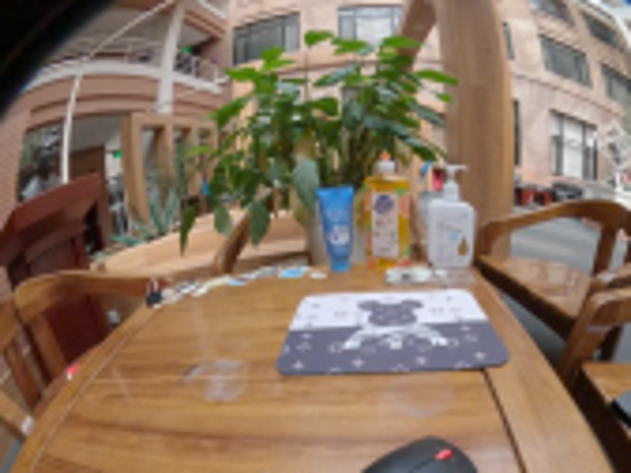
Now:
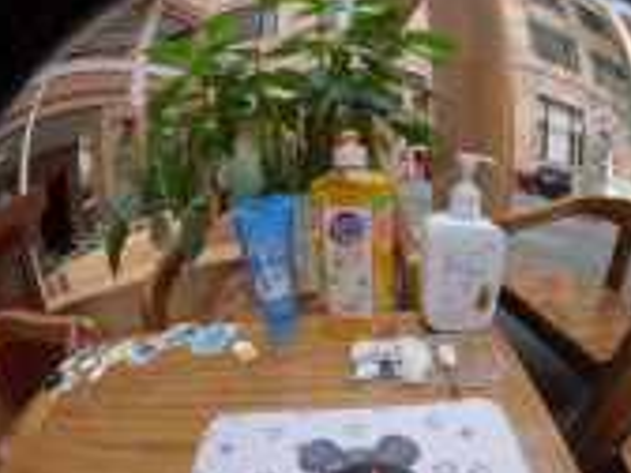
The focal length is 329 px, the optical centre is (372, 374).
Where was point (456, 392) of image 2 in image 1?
[444, 286]
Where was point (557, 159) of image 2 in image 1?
[572, 175]
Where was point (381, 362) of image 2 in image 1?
[402, 275]
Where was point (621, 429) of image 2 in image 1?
[580, 352]
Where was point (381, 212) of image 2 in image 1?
[402, 196]
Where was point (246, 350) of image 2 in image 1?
[319, 276]
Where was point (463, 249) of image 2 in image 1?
[449, 217]
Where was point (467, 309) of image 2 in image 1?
[454, 253]
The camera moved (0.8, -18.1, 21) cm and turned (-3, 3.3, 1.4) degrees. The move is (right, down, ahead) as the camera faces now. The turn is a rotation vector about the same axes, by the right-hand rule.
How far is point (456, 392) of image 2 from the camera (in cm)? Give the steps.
Same point in image 1: (444, 286)
Lens distortion: small
Without the rotation = (444, 286) rotated by (3, -3.3, -1.4) degrees = (423, 267)
Disparity in y = 267 - 392 = -125 px
Pixels from centre = 267 - 374 = -107 px
Depth = (focal length * move down - pixels from centre * move ahead) / disparity = (329 * (-18.1) - (-107) * 21) / (-125) = (-5954.9 - (-2247)) / (-125) = -3707.9 / (-125) = 29.7 cm
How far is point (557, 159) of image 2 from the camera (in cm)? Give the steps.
Same point in image 1: (572, 175)
Lens distortion: too large to triangulate
Estimated depth ≈ 497.4 cm
